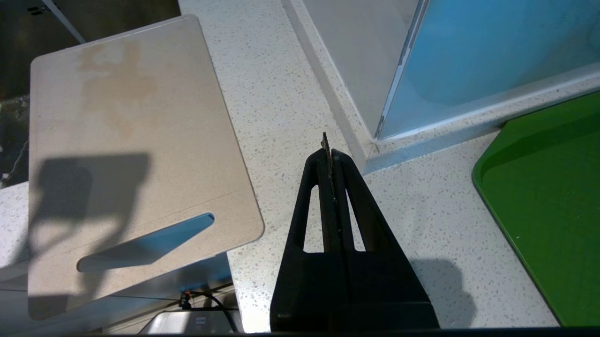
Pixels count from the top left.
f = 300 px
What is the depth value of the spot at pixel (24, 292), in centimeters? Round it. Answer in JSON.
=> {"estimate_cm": 37}
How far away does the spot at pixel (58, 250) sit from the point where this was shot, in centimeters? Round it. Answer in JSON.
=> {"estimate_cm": 33}
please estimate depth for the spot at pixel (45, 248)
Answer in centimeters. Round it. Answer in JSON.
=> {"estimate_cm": 33}
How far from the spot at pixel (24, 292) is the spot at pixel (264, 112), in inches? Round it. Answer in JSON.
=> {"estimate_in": 15}
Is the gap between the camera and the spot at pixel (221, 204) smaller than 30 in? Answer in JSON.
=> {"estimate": true}
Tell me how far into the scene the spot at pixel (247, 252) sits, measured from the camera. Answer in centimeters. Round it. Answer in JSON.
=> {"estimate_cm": 32}
